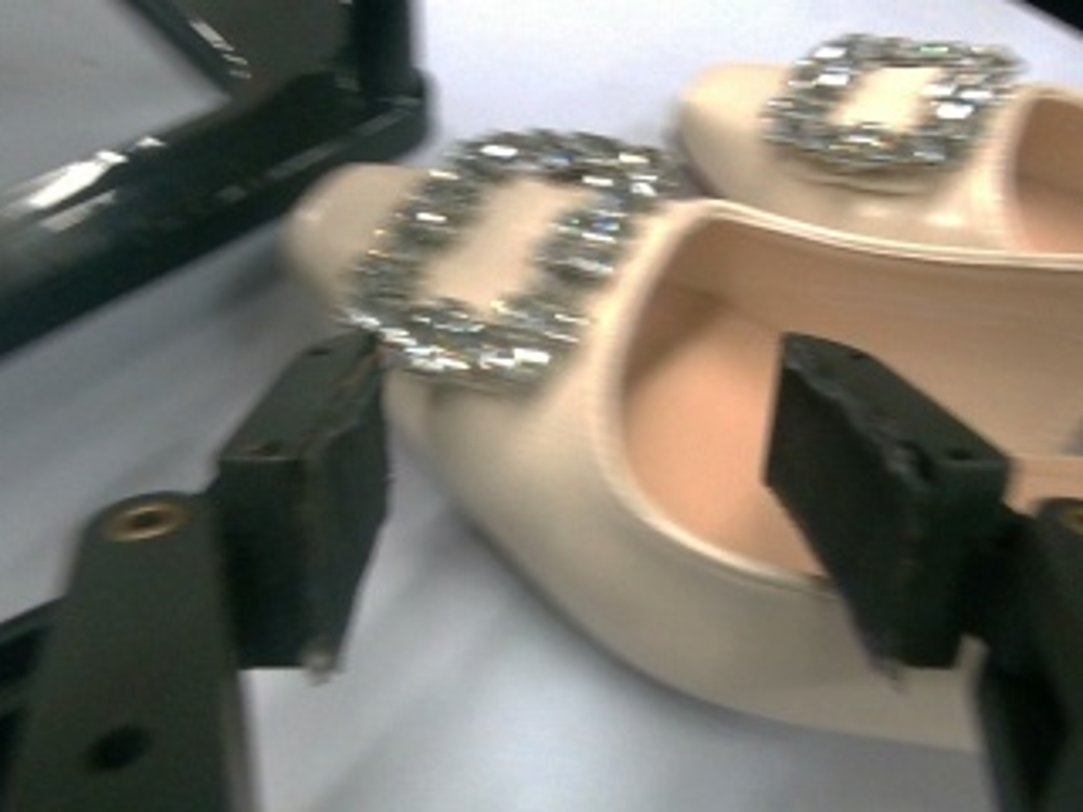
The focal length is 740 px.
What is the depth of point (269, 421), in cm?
7.9
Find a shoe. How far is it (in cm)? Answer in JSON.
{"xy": [577, 414], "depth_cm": 10.7}
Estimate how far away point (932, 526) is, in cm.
7.1
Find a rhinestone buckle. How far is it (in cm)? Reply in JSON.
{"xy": [857, 147], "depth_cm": 15.2}
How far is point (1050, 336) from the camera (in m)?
0.115
